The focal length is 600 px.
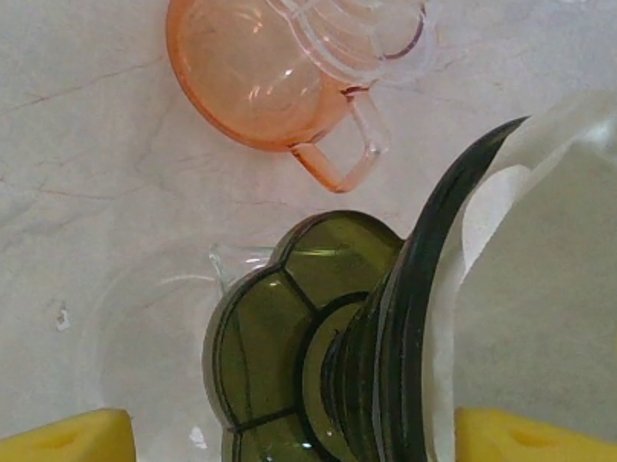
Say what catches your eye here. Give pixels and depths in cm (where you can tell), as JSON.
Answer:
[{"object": "orange cup", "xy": [249, 60], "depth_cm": 30.1}, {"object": "dark green dripper", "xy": [295, 380], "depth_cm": 15.7}, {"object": "clear glass", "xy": [130, 349]}, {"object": "white coffee filter", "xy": [600, 275], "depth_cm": 13.9}]

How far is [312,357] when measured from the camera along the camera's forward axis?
0.528 ft

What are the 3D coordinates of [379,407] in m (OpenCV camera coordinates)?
(0.011, 0.028, 0.097)

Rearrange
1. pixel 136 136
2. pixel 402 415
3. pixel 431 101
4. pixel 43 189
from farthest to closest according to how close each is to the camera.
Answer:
pixel 431 101
pixel 136 136
pixel 43 189
pixel 402 415

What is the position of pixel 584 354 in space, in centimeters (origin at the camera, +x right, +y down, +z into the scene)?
(6.5, 2.9, 14.4)

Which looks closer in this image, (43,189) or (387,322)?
(387,322)

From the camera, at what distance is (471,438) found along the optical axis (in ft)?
0.278

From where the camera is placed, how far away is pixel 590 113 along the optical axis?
111 millimetres

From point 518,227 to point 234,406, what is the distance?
0.261 ft

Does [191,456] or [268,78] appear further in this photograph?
[268,78]

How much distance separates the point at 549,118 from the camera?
10.7cm

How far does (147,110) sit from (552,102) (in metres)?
0.333

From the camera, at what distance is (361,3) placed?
0.739ft

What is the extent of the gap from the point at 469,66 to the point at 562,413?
0.320 m

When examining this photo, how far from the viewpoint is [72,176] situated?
24.7cm

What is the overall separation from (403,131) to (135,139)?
170 mm

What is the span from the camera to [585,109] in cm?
10.9

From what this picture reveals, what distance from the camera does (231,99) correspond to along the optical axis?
288 millimetres
